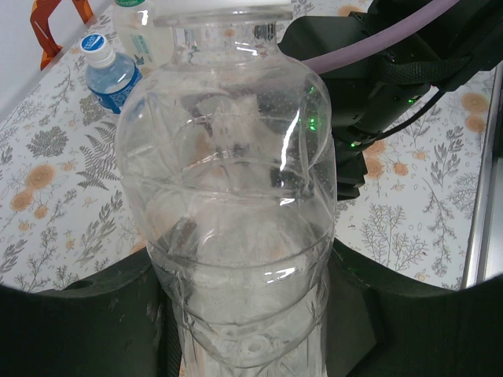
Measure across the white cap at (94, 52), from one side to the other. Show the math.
True size ≈ 3.0 cm
Edges: (85, 57), (109, 44)
Size in pixels = √((109 - 85)² + (57 - 44)²) = 27 px
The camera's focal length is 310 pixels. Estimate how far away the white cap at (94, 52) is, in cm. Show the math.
Distance from the camera = focal length · true size / size in pixels = 310 · 3.0 / 27 = 34.4 cm
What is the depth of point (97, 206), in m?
0.425
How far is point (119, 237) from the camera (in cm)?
40.4
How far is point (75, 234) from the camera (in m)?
0.409
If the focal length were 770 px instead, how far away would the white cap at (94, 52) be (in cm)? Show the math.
Distance from the camera = focal length · true size / size in pixels = 770 · 3.0 / 27 = 85.6 cm
